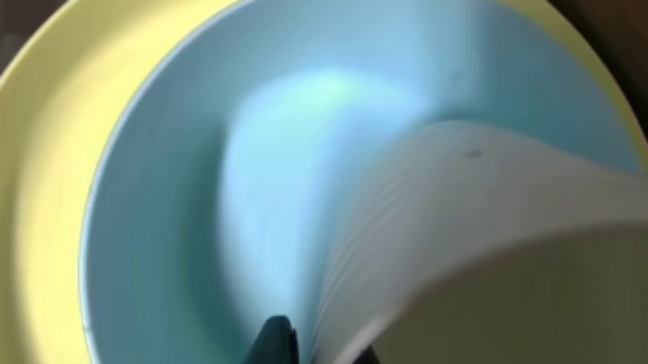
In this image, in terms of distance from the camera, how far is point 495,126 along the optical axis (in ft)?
0.54

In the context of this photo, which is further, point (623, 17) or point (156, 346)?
point (623, 17)

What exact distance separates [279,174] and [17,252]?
0.228ft

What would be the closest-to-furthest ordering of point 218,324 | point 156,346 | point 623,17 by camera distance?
point 156,346 < point 218,324 < point 623,17

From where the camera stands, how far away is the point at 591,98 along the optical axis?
0.504 feet

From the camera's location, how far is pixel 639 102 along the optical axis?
0.20m

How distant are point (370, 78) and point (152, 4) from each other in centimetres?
6.2

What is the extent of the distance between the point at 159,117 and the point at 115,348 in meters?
0.05

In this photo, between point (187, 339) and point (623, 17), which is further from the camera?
point (623, 17)

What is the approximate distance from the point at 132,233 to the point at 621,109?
12.7 centimetres

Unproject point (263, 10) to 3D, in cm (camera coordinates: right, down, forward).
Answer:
(-1.4, -3.8, 13.0)

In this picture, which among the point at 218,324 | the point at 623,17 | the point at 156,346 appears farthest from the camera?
the point at 623,17

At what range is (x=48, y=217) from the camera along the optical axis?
14.8 cm

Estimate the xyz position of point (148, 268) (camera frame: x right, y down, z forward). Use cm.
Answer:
(-4.2, 2.1, 14.2)

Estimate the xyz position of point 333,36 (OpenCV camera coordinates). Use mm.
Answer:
(2, -37, 150)

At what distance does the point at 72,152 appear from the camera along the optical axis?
0.15 m

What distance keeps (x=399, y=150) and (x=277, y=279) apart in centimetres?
4.9

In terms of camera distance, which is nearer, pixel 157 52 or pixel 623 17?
pixel 157 52

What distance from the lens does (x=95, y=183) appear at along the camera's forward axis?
0.12 metres

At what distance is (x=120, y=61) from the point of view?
0.15 m

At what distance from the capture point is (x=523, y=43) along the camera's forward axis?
14.8 cm

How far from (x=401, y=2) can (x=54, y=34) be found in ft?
0.28

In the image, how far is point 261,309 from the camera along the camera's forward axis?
16.4cm
